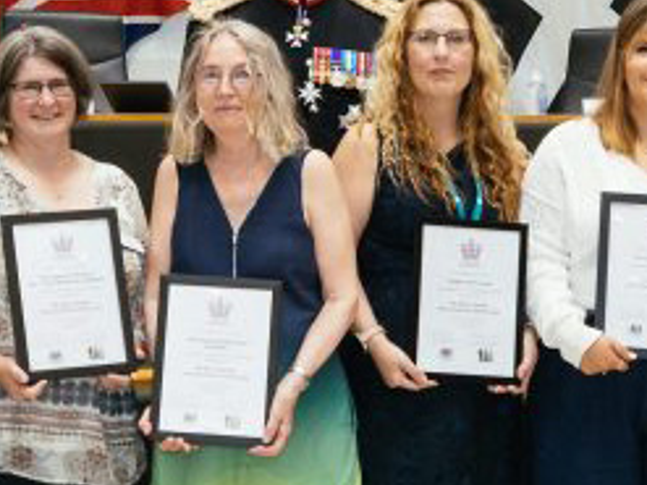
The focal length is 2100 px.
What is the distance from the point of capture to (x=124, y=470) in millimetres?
3842

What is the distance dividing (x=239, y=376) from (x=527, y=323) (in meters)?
0.58

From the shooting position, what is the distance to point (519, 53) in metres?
8.85

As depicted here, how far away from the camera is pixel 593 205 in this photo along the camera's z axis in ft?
12.8

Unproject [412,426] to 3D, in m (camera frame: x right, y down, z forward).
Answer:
(0.16, 0.34, 3.88)

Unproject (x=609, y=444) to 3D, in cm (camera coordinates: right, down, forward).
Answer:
(52, 37, 393)

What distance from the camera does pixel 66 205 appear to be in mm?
3823

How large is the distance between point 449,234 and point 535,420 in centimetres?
45

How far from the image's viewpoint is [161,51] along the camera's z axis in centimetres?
947

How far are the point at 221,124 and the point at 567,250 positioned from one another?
678 millimetres

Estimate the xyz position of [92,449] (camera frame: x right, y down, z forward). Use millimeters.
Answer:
(-419, 376, 3778)

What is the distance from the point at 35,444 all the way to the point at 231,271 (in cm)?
47

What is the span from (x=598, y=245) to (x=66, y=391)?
0.99 m

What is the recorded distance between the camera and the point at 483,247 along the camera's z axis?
3777 millimetres

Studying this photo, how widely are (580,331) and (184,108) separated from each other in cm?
82

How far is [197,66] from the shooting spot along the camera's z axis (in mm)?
3808

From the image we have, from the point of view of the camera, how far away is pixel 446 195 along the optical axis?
391 cm

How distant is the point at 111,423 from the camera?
150 inches
